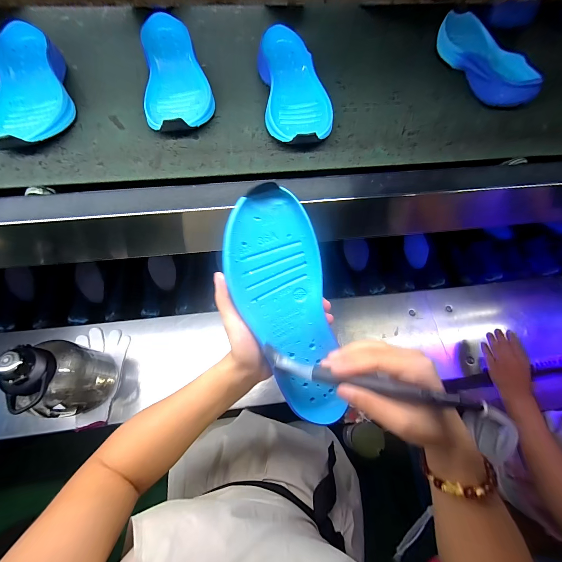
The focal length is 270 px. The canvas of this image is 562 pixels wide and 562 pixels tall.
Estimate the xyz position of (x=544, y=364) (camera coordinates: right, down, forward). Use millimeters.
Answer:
(726, 231, 743)

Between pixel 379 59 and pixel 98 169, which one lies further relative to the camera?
pixel 379 59

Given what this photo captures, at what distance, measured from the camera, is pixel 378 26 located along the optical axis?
1.759 ft

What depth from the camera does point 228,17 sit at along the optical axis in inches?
20.23

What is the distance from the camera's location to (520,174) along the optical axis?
14.84 inches

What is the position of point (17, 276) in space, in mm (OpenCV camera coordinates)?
(-675, -11, 672)

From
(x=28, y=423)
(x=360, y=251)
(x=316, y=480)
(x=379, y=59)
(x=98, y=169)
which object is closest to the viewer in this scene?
(x=98, y=169)

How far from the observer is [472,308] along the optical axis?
0.751m

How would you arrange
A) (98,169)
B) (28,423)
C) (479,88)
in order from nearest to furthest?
(98,169), (479,88), (28,423)

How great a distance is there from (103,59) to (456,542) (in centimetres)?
78.1

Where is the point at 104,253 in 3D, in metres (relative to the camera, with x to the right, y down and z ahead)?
(-0.404, -0.062, 0.604)

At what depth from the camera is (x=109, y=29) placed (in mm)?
472

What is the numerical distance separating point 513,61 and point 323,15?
35.8 cm

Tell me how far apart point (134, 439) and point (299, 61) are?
56.0 cm

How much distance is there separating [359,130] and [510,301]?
2.323 feet

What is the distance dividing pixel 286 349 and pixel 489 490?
20.4 centimetres

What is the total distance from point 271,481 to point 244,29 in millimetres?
755

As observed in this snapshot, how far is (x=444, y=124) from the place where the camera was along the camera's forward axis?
1.342 ft

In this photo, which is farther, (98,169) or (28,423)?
(28,423)

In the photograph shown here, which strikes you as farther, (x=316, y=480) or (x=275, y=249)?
(x=316, y=480)

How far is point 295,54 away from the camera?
0.424m

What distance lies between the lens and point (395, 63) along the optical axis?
1.613ft

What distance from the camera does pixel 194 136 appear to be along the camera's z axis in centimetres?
37.6
